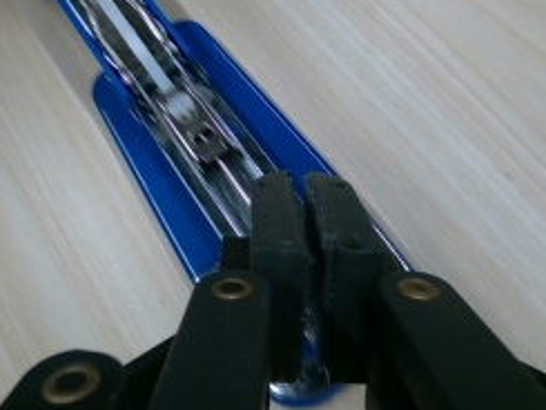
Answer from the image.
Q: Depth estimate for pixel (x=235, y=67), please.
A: 16.9cm
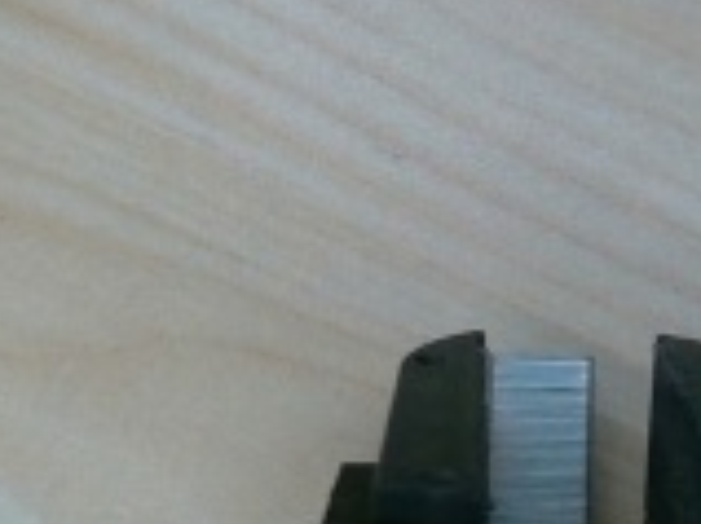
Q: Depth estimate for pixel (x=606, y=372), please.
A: 12.2cm
